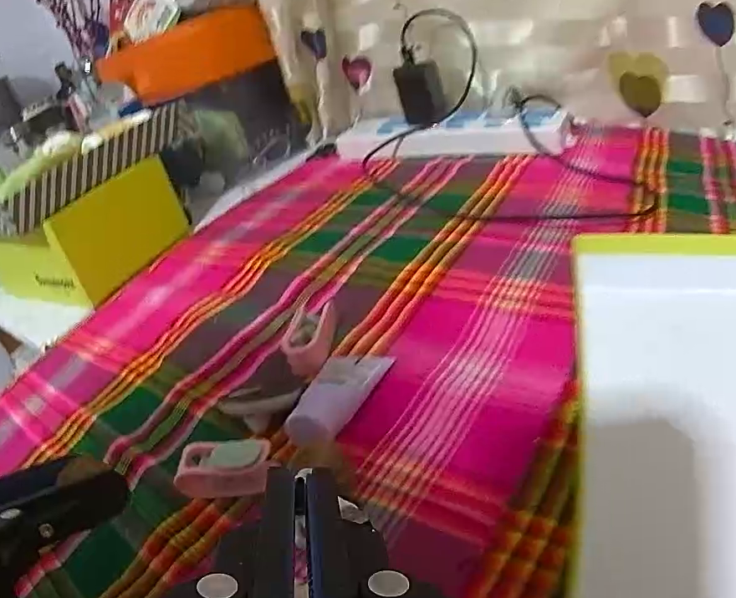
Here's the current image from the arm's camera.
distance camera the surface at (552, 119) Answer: Its depth is about 46.7 cm.
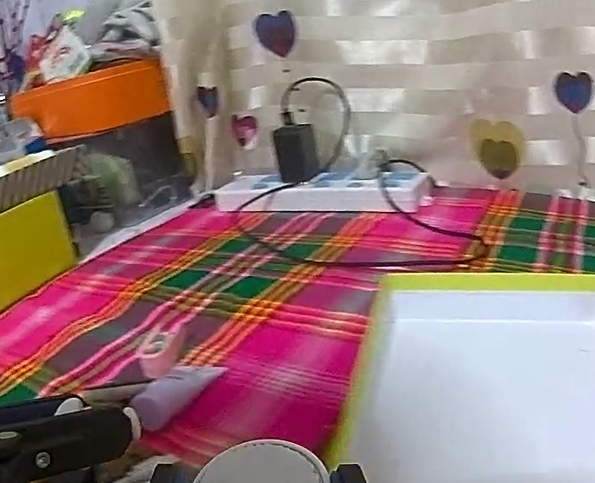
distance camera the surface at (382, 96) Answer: Its depth is about 62.4 cm.
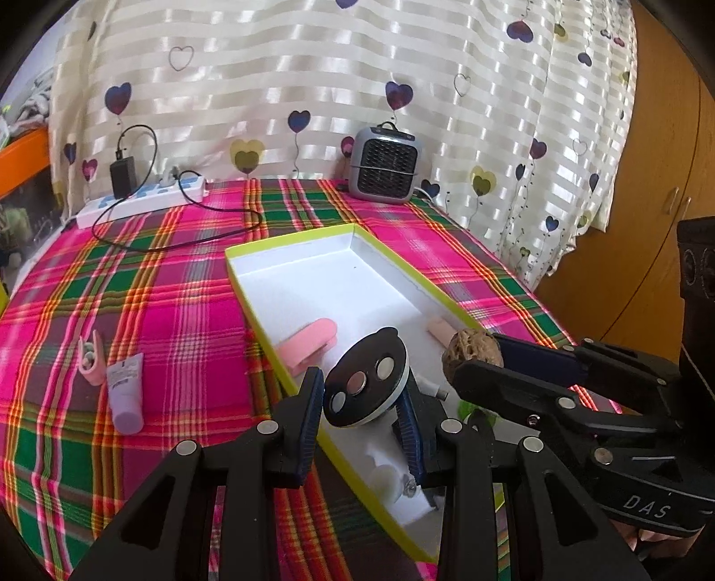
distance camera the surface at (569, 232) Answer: Its depth is about 66.6 cm.
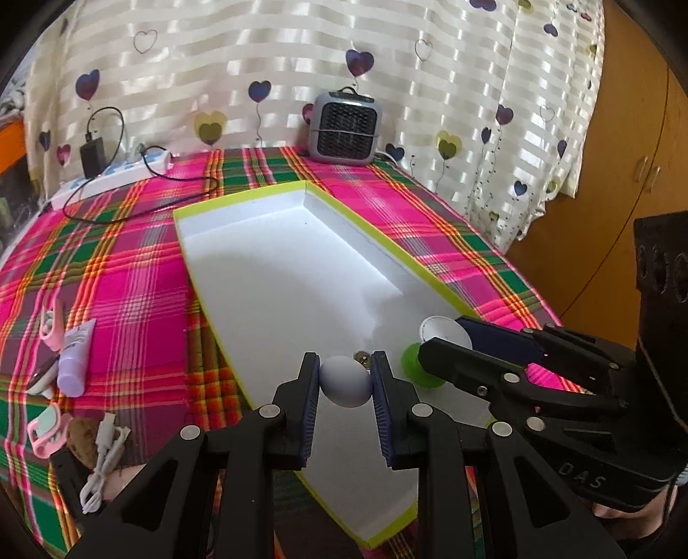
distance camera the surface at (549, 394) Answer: Its depth is about 7.3 cm.
